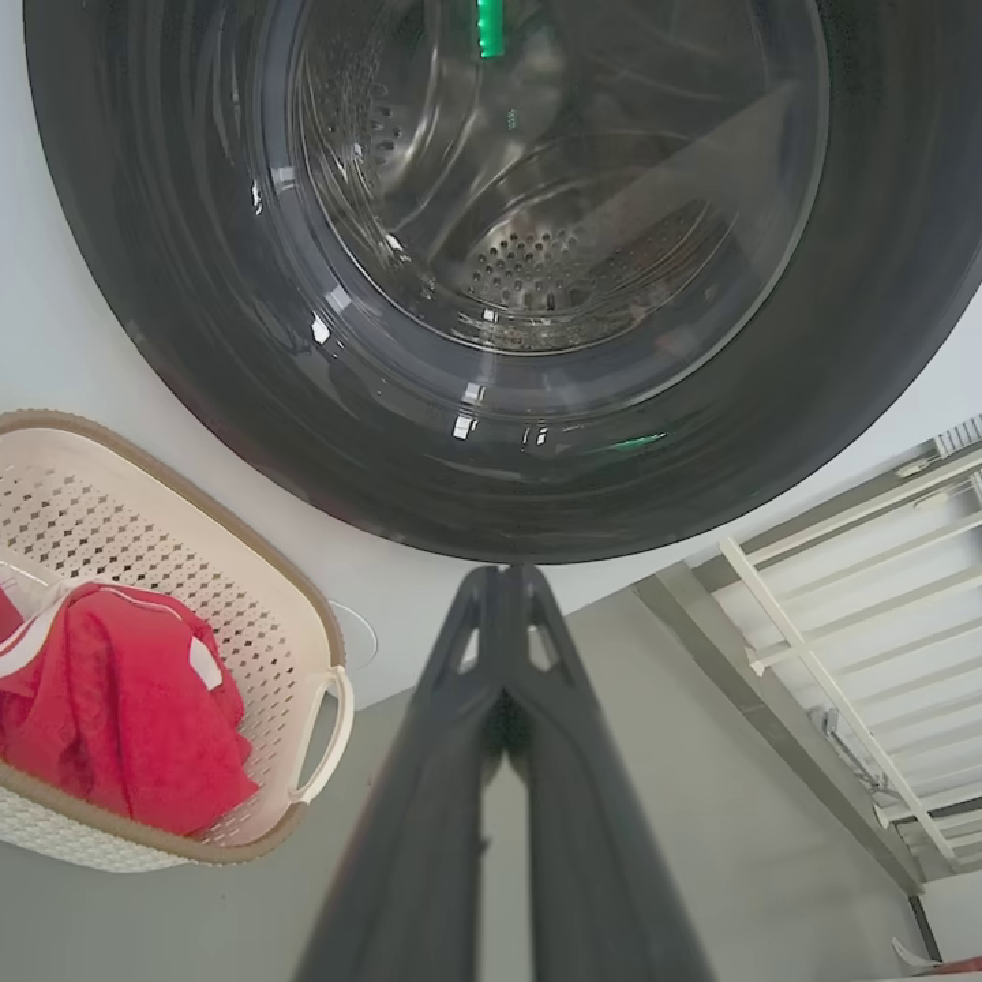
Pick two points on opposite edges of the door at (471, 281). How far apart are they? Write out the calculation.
Real size ≈ 47.7 cm
Endpoints: (96, 281), (981, 281)
Size in pixels = 981 − 96 = 885 px
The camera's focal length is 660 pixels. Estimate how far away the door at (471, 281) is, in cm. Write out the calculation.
Distance from the camera = focal length × real size ÷ size in pixels = 660 × 47.7 ÷ 885 = 35.6 cm
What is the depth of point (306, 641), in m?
0.554
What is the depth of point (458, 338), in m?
0.459
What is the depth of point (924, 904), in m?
2.342
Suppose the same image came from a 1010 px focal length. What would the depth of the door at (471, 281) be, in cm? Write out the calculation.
Distance from the camera = focal length × real size ÷ size in pixels = 1010 × 47.7 ÷ 885 = 54.4 cm
